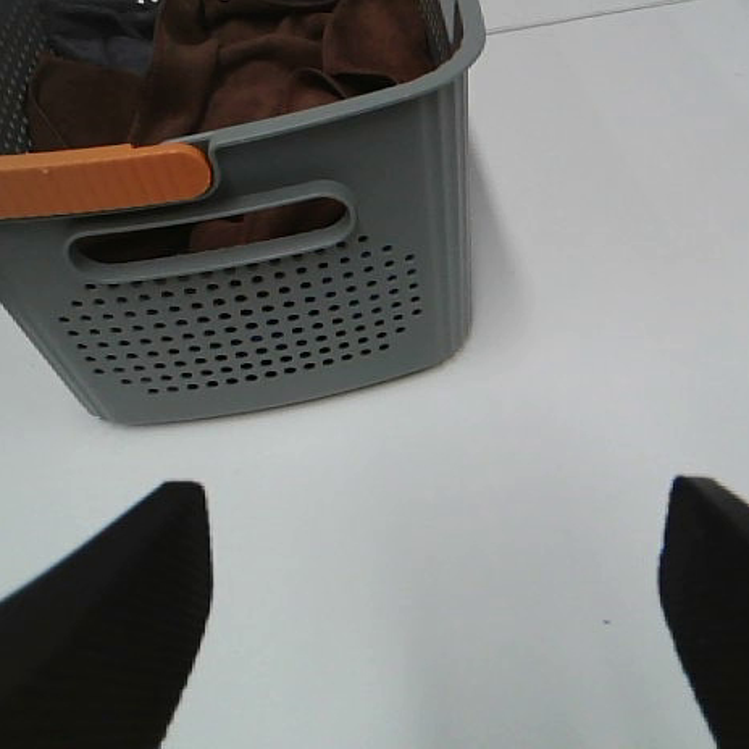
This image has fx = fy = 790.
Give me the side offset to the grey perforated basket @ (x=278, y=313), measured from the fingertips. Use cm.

Probably 7.2 cm to the left.

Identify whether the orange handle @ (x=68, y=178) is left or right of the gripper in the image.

Easy: left.

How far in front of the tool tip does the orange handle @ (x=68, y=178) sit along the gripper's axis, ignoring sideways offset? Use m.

Approximately 0.201 m.

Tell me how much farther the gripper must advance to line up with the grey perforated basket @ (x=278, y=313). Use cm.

Still 26.2 cm.

